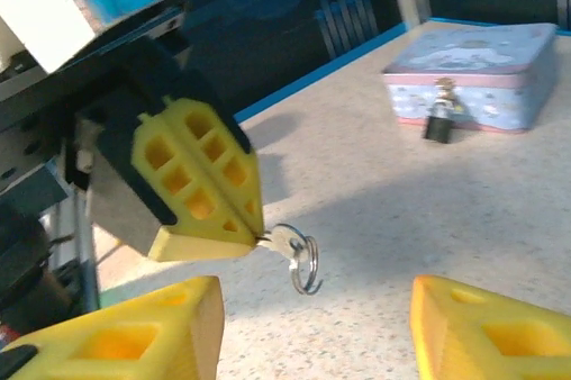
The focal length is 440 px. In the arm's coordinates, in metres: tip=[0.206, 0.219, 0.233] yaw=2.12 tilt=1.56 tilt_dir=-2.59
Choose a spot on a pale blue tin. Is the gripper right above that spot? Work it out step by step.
Pale blue tin: at (488, 68)
Going straight down, the gripper lands: below the image
Gap right in the image ≈ 0.156 m
Gap up in the image ≈ 0.387 m
Image right, in the arm's axes = (cos(yaw), sin(yaw)) = (cos(2.12), sin(2.12)) = (-0.522, 0.853)
Image up, in the arm's axes = (-sin(yaw), cos(yaw)) = (-0.853, -0.522)
Move = gap right × image right + gap up × image up = 0.156 × (-0.522, 0.853) + 0.387 × (-0.853, -0.522) = (-0.412, -0.069) m
Goal = tip + move = (0.206, 0.219) + (-0.412, -0.069) = (-0.206, 0.150) m
Distance to move = √((-0.412)² + (-0.069)²) = 0.418 m
Lined up (within 0.02 m)? 0.418 ≥ 0.02, so no
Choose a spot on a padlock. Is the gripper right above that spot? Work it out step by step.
Padlock: at (438, 125)
Going straight down, the gripper lands: below the image
Gap right in the image ≈ 0.094 m
Gap up in the image ≈ 0.393 m
Image right, in the arm's axes = (cos(yaw), sin(yaw)) = (cos(2.12), sin(2.12)) = (-0.522, 0.853)
Image up, in the arm's axes = (-sin(yaw), cos(yaw)) = (-0.853, -0.522)
Move = gap right × image right + gap up × image up = 0.094 × (-0.522, 0.853) + 0.393 × (-0.853, -0.522) = (-0.384, -0.125) m
Goal = tip + move = (0.206, 0.219) + (-0.384, -0.125) = (-0.178, 0.094) m
Distance to move = √((-0.384)² + (-0.125)²) = 0.404 m
Lined up (within 0.02 m)? 0.404 ≥ 0.02, so no
